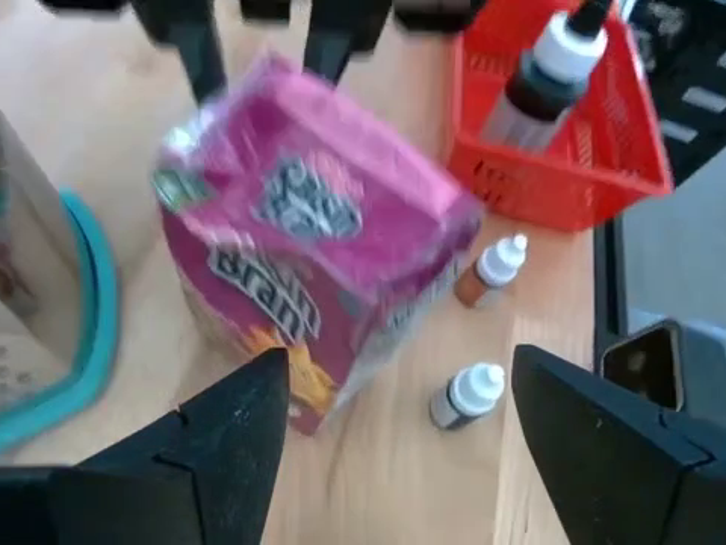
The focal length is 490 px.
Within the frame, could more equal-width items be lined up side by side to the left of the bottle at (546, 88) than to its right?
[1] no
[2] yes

[2] yes

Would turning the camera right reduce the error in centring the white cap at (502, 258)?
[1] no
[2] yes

[2] yes

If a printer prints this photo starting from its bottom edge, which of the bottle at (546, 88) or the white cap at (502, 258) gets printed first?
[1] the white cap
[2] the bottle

[1] the white cap

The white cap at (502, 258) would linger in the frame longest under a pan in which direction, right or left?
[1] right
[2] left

[1] right

